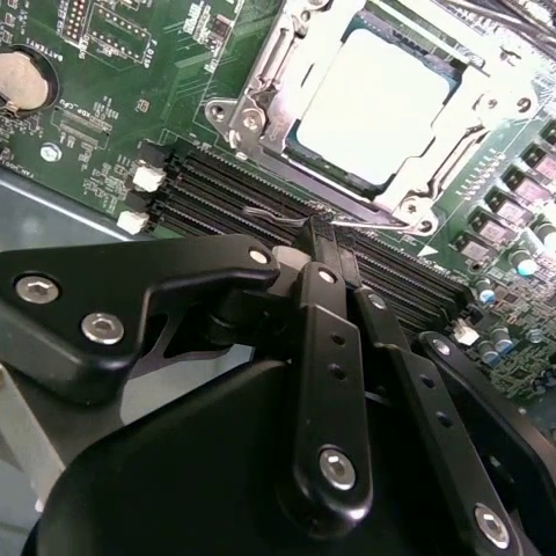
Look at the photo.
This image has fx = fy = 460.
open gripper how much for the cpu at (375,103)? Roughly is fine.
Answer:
4 cm
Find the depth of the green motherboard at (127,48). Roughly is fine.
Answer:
16 cm
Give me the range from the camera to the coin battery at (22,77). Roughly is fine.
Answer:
16 cm
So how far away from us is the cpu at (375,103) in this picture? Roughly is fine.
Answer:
16 cm
